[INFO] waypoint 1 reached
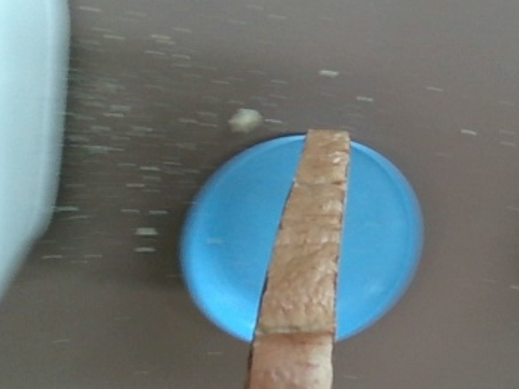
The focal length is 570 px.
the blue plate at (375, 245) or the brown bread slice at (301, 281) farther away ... the blue plate
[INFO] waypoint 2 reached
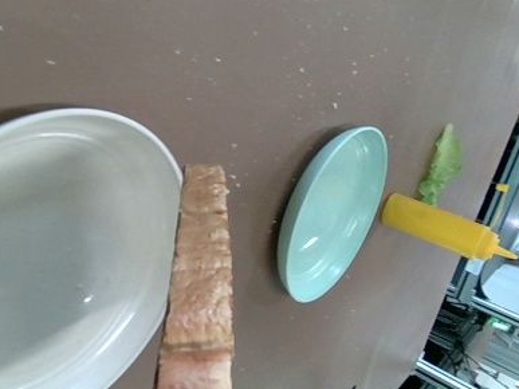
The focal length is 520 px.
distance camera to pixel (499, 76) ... 1070 mm
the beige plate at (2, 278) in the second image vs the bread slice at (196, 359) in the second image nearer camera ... the bread slice
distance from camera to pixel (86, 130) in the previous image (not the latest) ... 442 mm
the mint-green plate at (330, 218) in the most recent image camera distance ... 606 mm
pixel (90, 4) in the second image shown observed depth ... 265 mm
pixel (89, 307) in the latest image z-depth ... 323 mm
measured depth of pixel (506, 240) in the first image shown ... 528 mm
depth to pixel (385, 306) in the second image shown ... 1011 mm
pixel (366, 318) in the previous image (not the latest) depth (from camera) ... 512 mm
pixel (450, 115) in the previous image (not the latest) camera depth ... 474 mm
